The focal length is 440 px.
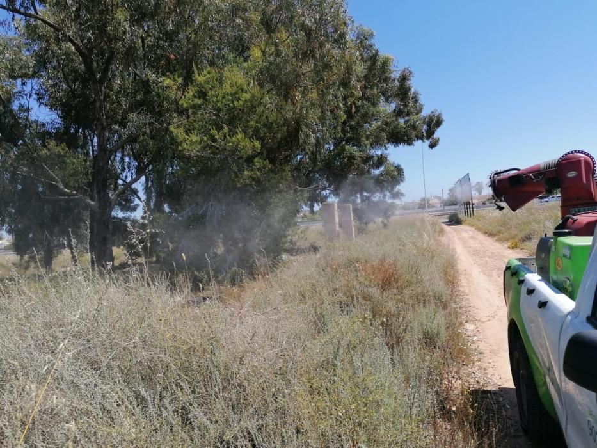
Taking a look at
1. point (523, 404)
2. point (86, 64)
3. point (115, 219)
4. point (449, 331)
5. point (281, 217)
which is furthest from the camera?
point (115, 219)

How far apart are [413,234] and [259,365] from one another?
13.1 m

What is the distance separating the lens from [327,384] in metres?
2.88

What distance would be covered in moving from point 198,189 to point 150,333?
8.16 metres

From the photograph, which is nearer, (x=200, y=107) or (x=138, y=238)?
(x=138, y=238)

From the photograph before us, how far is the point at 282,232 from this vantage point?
12.9 m

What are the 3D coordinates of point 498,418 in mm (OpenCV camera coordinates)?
(1562, 1519, 3455)

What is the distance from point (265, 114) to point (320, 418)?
8.53 metres

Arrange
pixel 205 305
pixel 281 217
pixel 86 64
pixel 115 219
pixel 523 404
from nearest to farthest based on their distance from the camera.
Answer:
pixel 523 404 → pixel 205 305 → pixel 86 64 → pixel 281 217 → pixel 115 219

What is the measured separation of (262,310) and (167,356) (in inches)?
80.2

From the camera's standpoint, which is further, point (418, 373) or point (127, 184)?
point (127, 184)

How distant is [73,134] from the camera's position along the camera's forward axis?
43.4ft

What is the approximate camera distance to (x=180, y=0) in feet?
30.3

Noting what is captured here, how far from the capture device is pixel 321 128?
1206cm

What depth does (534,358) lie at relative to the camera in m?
2.78

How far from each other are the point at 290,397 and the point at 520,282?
1.93 m

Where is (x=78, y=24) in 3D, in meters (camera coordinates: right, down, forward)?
(-4.55, -4.12, 9.16)

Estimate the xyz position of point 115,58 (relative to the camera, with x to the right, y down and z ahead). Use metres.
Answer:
(-4.11, -3.72, 9.95)

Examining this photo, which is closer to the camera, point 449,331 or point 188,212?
point 449,331

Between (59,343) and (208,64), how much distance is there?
9.24 m

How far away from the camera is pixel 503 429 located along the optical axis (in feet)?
10.8

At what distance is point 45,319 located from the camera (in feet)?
11.5

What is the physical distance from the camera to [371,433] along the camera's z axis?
251 cm
